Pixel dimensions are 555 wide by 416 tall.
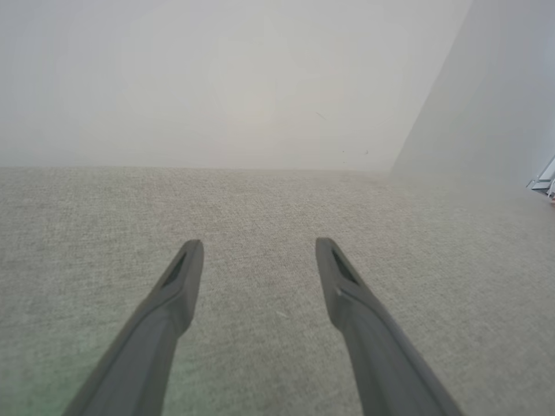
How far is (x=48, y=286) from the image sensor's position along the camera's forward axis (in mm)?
124

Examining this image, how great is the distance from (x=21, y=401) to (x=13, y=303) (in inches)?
1.80

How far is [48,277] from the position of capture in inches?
5.04

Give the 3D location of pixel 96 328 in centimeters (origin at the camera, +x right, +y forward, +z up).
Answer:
(-7.4, 11.3, -5.0)

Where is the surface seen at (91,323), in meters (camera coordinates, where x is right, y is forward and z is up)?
(-0.077, 0.114, -0.048)

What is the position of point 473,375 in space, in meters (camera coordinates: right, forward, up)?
(0.087, 0.129, -0.075)

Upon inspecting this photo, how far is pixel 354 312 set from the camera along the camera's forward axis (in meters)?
0.073

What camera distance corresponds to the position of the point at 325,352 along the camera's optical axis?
12.4 centimetres

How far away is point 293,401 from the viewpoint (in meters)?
0.106

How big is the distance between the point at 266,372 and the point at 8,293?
11.8cm

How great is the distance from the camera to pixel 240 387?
0.106 m

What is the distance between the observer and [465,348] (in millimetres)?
139

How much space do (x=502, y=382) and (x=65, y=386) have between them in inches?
7.03

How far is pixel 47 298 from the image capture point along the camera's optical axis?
0.392 feet

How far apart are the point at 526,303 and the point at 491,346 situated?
5.5 centimetres

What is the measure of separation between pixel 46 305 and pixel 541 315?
0.856ft

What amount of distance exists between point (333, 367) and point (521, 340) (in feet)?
0.355

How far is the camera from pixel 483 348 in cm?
14.1

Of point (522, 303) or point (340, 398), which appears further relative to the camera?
point (522, 303)

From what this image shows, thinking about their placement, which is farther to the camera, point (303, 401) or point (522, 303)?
point (522, 303)
